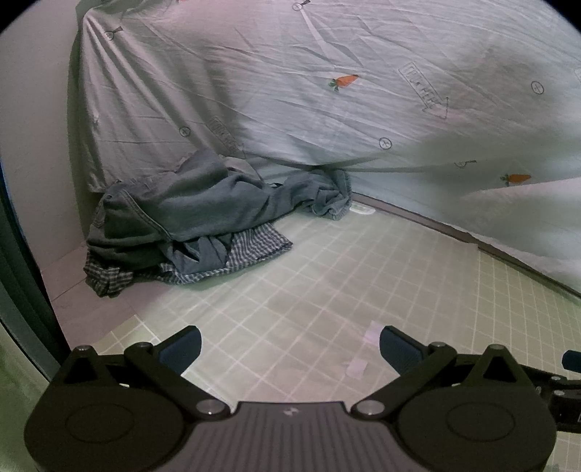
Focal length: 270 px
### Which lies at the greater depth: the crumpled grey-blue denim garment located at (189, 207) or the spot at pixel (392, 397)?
The crumpled grey-blue denim garment located at (189, 207) is the farther one.

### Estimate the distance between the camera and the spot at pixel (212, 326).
Looks like 0.367 meters.

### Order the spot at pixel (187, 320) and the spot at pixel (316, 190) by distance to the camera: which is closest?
That's the spot at pixel (187, 320).

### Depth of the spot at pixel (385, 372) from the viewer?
Close to 0.302 meters.

